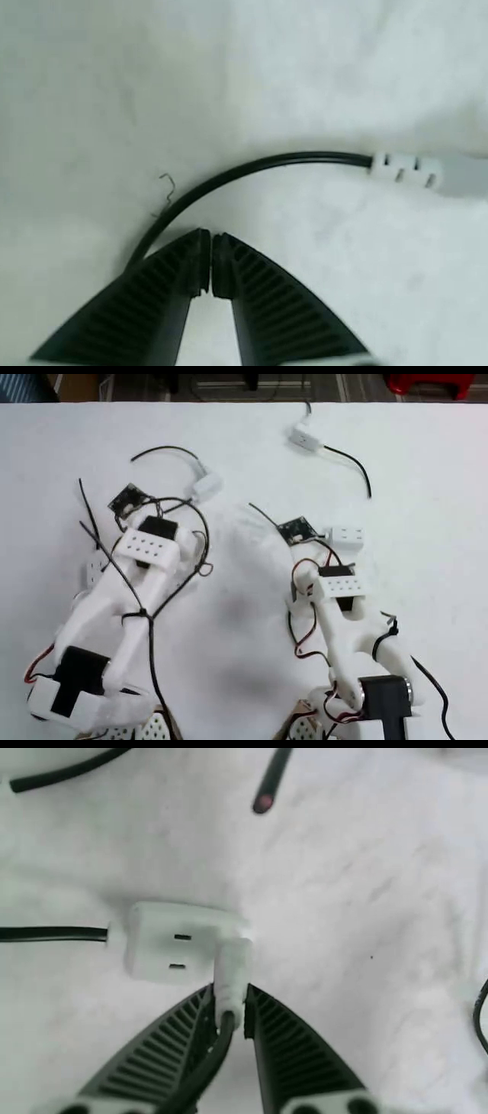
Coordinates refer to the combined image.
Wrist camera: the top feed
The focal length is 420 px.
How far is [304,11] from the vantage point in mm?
130

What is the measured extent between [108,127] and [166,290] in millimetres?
60

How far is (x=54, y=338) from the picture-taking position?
3.44 inches

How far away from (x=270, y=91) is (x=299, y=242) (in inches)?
2.20

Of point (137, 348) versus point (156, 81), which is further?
point (156, 81)

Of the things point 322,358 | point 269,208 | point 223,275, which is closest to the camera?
point 322,358

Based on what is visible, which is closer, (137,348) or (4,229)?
(137,348)

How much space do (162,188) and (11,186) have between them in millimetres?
50

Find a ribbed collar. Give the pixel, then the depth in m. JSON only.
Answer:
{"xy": [408, 167], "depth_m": 0.145}

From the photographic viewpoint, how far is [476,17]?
0.137 meters

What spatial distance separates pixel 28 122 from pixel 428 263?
0.150 meters

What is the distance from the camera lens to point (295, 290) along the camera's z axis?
103mm

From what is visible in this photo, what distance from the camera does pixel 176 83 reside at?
0.435 ft

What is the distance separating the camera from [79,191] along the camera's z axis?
141mm

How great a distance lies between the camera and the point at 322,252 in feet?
0.516

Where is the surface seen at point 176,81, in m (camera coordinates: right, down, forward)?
(-0.021, -0.032, 0.132)

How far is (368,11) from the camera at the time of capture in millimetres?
132

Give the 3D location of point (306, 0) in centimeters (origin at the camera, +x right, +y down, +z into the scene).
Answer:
(1.9, -5.5, 12.9)
